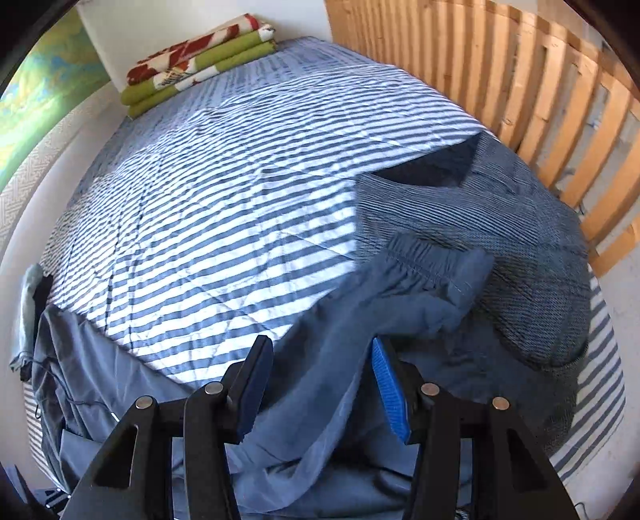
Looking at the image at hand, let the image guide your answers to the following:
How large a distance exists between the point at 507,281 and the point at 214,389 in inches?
7.75

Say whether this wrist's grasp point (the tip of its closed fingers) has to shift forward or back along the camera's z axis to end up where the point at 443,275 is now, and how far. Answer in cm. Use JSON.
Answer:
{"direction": "forward", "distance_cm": 2.9}

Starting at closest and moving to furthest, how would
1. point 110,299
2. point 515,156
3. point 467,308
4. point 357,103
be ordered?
point 467,308 < point 515,156 < point 110,299 < point 357,103

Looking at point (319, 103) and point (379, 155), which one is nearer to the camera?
point (379, 155)

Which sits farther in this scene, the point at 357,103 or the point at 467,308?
the point at 357,103

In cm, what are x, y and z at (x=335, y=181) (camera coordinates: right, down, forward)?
(1.9, -11.8, 29.0)

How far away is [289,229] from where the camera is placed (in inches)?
10.61

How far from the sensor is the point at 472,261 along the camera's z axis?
14.3cm

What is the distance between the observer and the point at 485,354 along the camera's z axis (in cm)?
14.5

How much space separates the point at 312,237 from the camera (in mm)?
259

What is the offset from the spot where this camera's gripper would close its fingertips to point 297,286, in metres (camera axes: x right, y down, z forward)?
(-0.024, -0.027, 0.108)

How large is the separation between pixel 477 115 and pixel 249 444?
60.7cm

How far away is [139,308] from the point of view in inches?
10.29

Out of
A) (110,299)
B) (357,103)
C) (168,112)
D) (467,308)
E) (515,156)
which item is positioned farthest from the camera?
(168,112)

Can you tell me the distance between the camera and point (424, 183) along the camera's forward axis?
246 millimetres

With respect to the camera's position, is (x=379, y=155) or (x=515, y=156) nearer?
(x=515, y=156)

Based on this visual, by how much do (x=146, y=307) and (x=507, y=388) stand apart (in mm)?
387

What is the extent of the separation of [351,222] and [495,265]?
15.4 cm

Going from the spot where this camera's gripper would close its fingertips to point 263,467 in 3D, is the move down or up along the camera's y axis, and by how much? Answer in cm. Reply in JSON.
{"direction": "down", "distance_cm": 11.9}

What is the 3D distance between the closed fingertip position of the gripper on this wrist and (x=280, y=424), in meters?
0.07

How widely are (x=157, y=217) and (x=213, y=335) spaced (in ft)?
0.81

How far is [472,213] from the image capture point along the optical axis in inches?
6.63

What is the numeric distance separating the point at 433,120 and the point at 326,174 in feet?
0.76

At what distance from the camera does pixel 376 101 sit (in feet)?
1.25

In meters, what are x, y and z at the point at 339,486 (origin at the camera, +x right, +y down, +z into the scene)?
(0.014, 0.154, 0.132)

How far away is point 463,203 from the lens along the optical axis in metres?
0.17

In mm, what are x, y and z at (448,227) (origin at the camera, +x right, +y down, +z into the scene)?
(105, -40, 182)
